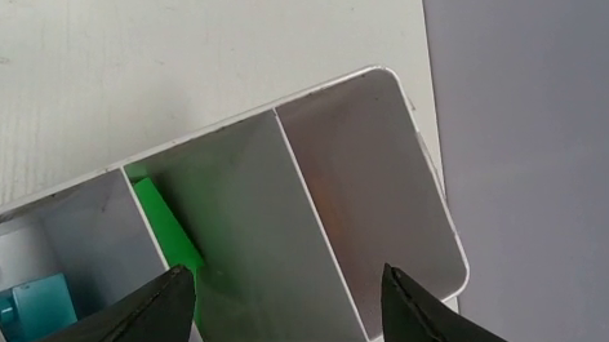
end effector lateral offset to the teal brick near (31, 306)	Left by 4 inches
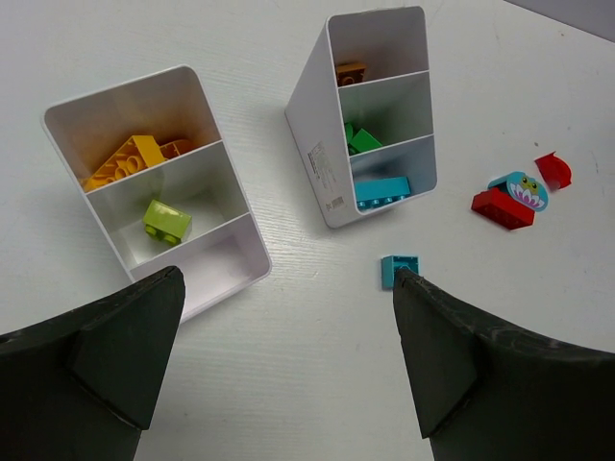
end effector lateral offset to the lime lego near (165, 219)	Left by 4 inches
